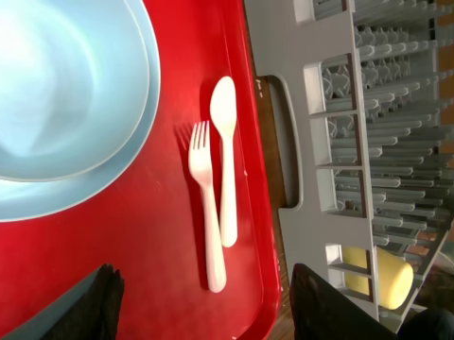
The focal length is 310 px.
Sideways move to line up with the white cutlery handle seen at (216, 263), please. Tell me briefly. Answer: My estimate is 0.009 m right.
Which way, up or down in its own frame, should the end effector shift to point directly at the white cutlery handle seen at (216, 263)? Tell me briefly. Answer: The gripper should go down.
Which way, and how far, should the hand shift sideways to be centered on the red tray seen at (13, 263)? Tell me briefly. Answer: Estimate: 0.115 m left.
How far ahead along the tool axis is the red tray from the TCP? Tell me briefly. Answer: 0.068 m along the approach axis.
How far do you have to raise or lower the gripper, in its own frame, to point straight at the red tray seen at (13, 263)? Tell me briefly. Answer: You'd move 0.058 m down.
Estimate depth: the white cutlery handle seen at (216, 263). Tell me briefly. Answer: Around 0.280 m.
